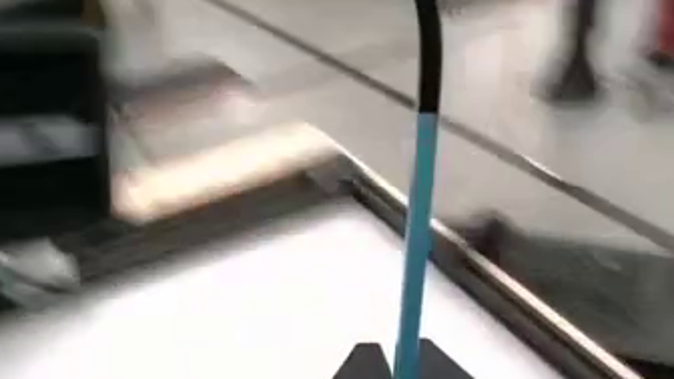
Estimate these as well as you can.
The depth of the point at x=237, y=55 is 11.0 ft.
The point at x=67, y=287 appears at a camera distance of 1.8 ft.
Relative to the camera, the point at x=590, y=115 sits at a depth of 8.7 ft.
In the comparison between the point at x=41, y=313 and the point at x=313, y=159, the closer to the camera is the point at x=41, y=313.
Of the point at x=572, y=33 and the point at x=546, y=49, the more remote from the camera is the point at x=546, y=49.
